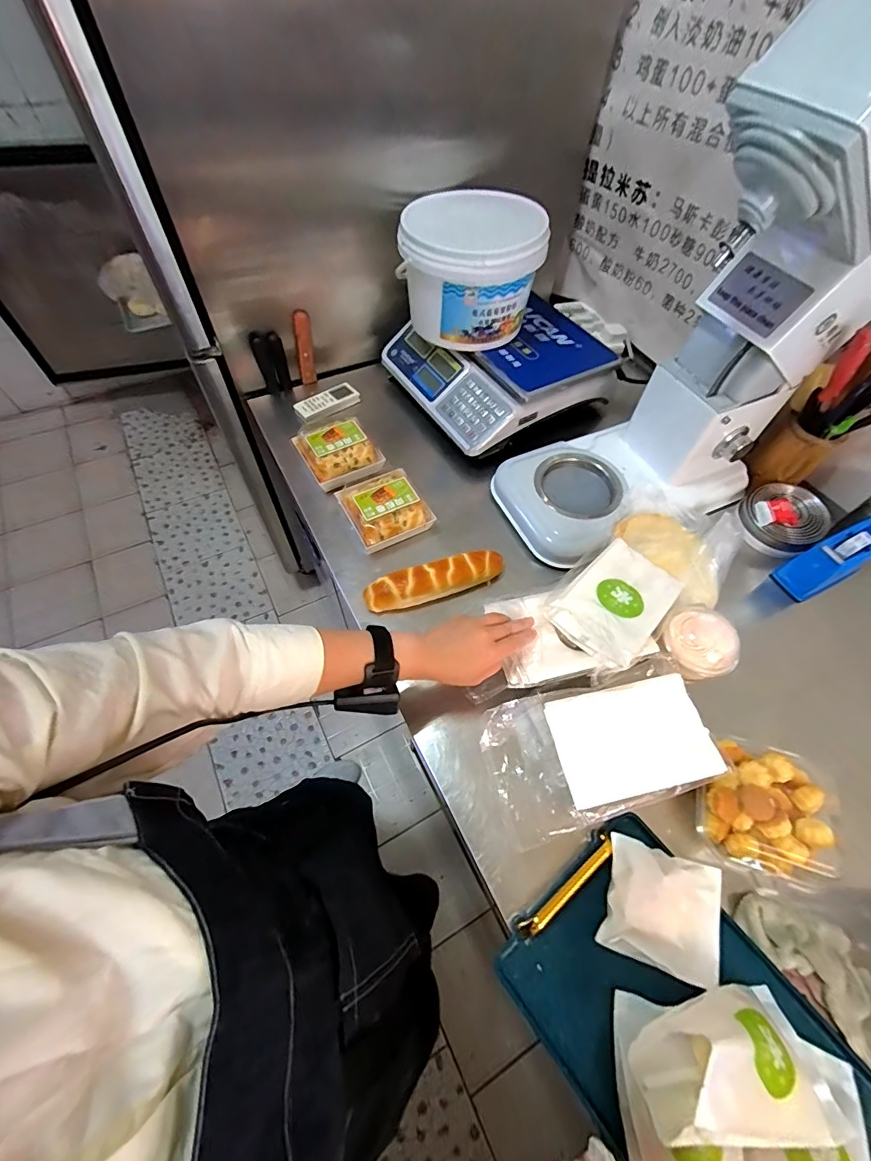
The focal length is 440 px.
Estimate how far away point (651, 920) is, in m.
0.429
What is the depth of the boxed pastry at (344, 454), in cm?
75.5
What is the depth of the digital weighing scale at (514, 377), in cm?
83.7
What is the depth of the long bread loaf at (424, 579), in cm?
64.4
